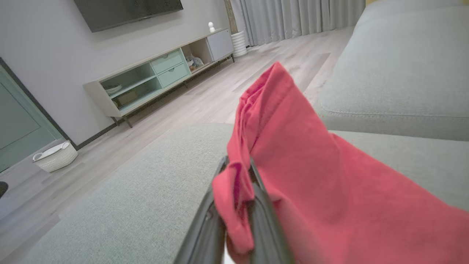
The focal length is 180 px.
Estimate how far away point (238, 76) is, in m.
2.139
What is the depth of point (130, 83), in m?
1.891
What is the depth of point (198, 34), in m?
2.639
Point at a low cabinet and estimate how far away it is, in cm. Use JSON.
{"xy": [161, 76], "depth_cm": 193.8}
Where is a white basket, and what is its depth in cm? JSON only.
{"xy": [55, 156], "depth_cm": 150.2}
